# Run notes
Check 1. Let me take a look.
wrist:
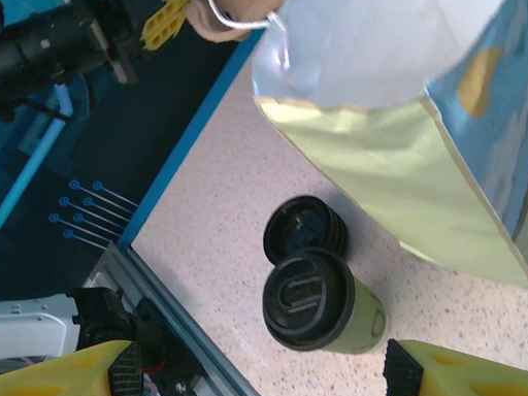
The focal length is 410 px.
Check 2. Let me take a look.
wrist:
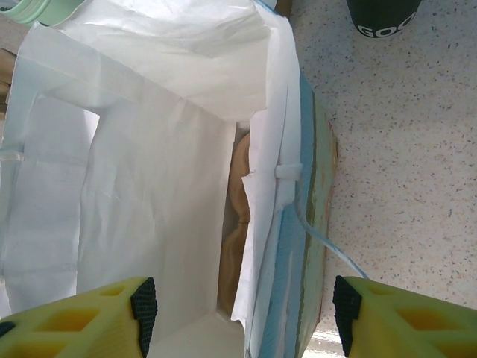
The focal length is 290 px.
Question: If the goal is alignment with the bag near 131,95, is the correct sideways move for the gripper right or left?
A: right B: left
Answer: B

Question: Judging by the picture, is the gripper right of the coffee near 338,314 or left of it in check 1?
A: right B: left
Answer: B

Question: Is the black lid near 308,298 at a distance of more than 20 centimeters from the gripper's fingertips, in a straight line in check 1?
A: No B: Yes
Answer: B

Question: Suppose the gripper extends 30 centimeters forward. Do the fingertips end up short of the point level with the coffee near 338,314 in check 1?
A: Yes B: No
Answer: B

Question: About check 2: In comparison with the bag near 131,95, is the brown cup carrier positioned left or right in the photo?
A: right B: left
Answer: A

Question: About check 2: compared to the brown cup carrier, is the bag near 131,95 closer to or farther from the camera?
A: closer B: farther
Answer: A

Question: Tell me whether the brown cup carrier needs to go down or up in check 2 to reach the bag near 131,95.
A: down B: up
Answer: B

